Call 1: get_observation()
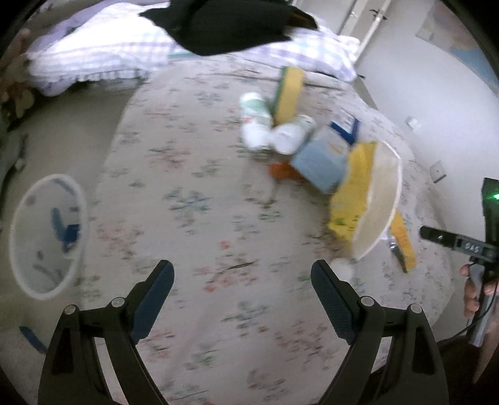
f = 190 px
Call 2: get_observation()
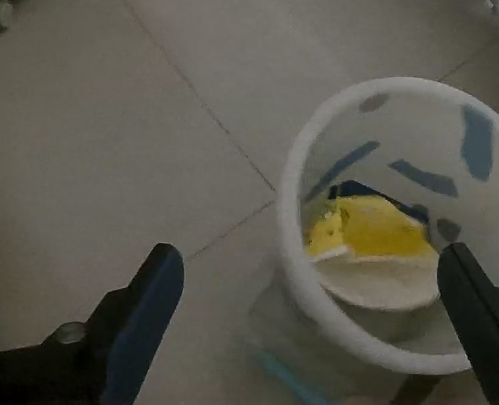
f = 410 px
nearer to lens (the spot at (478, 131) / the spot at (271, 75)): the spot at (478, 131)
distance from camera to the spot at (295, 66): 63.0 cm
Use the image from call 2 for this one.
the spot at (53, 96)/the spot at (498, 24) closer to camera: the spot at (53, 96)
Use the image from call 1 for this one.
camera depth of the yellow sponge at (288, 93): 21.0 cm
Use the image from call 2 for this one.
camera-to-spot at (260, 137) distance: 58.1 cm
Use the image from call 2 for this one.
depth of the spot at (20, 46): 63.2 cm
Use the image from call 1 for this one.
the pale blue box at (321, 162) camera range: 18.4 cm
